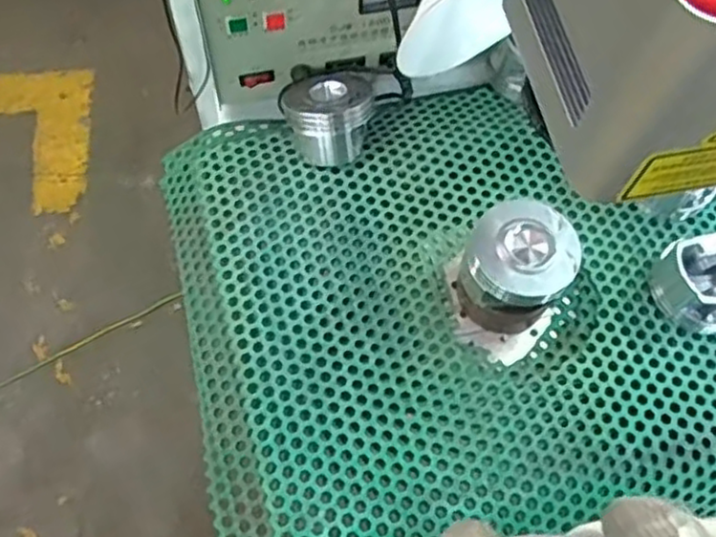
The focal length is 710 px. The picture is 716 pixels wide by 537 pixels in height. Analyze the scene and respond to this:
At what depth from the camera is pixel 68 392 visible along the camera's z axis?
126.7cm

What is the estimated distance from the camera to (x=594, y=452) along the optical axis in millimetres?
505

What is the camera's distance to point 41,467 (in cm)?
120.9

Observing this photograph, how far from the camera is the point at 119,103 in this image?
1474 mm

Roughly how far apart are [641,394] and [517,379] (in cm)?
9.2

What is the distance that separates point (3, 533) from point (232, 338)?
0.886 m

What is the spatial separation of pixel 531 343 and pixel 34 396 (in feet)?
3.338

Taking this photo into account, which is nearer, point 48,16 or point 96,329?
point 96,329

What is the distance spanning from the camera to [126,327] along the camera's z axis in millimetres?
1328

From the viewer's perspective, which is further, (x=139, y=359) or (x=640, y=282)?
(x=139, y=359)

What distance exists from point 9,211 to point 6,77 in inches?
11.92

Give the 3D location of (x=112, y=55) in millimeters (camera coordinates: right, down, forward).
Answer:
(-522, -452, 1511)

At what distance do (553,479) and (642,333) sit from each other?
13.5 cm

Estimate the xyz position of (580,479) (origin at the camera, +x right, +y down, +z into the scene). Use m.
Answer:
(0.156, 0.148, 0.498)

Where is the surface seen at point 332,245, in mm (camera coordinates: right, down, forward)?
(-21, -19, 569)

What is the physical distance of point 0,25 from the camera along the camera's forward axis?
156.6 centimetres

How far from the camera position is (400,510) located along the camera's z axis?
483 mm

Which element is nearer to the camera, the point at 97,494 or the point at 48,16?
the point at 97,494

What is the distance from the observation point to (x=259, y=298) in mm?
546

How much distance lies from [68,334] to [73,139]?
16.49 inches

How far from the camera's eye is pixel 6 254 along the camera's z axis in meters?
1.398

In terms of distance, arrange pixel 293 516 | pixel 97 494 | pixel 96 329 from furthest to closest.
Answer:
pixel 96 329 → pixel 97 494 → pixel 293 516

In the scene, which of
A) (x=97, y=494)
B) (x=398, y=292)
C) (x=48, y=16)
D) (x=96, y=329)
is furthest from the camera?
(x=48, y=16)
